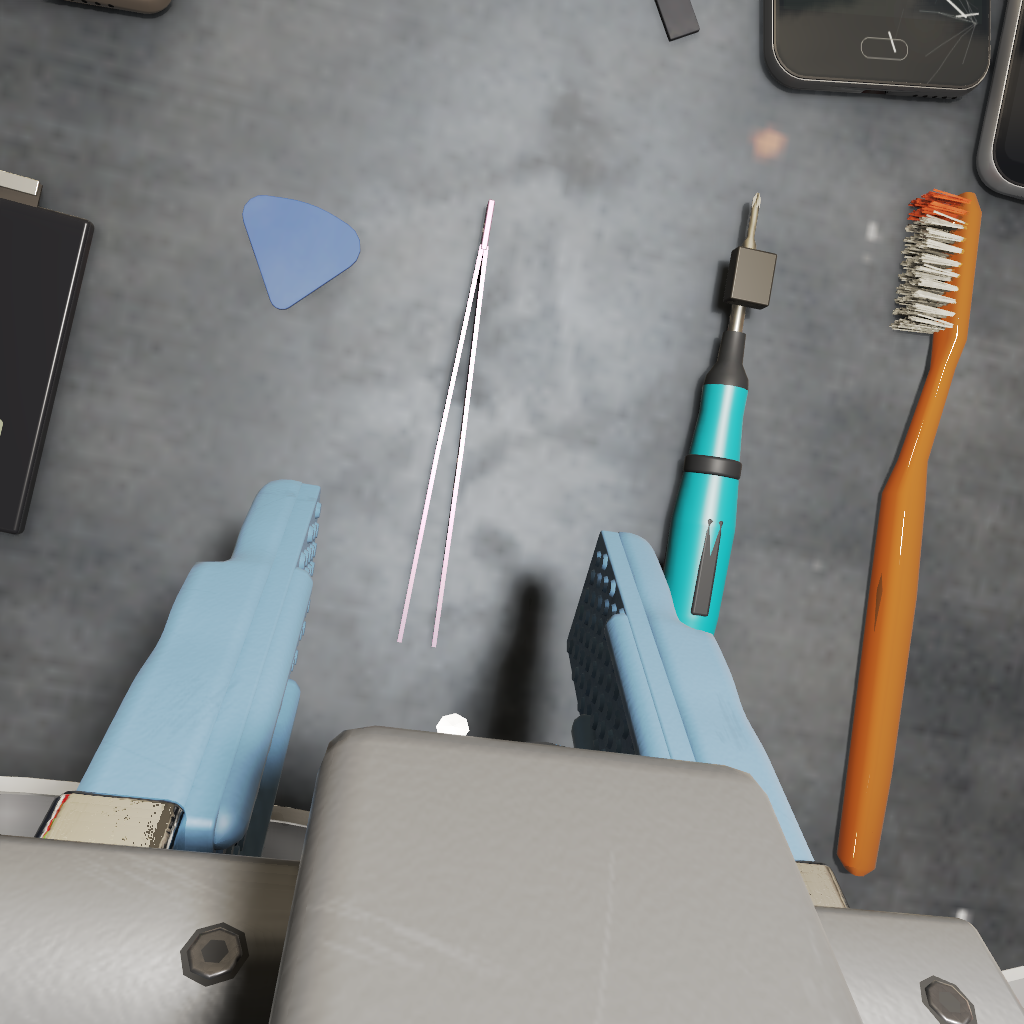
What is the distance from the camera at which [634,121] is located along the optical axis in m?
0.221

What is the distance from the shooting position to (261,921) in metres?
0.063

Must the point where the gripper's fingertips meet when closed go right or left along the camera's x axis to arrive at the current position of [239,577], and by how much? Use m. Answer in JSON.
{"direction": "left", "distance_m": 0.027}

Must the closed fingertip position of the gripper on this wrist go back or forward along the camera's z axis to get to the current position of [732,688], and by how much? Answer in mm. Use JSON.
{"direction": "back", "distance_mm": 38}

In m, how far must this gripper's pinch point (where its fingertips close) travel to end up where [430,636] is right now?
0.066

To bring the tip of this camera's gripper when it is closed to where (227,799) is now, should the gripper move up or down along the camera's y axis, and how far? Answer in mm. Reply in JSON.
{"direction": "down", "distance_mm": 19}

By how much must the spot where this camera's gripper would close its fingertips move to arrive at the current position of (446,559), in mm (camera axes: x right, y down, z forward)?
(-6, 2, 57)

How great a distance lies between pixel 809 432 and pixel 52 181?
20.9 centimetres

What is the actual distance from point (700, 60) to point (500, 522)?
0.452 feet

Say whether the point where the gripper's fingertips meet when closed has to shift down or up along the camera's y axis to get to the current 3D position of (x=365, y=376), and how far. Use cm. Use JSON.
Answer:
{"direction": "up", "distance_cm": 4.6}

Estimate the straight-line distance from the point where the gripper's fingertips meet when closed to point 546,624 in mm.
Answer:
71

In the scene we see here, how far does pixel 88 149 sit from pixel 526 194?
11.0 centimetres

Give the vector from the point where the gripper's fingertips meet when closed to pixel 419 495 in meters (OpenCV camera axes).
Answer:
(-0.013, -0.015, 0.059)

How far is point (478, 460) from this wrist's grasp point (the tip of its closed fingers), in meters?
0.066

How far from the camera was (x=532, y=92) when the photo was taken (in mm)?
217

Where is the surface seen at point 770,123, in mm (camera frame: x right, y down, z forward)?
(72, -108, 227)

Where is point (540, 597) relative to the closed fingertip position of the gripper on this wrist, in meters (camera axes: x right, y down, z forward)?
(0.019, 0.012, 0.065)

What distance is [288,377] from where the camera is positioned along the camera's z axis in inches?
8.27

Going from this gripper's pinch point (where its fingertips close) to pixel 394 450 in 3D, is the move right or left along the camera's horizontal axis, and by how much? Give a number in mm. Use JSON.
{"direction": "left", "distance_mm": 19}

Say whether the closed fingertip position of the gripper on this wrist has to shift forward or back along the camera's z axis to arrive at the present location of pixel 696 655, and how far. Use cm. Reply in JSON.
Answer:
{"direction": "back", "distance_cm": 3.4}
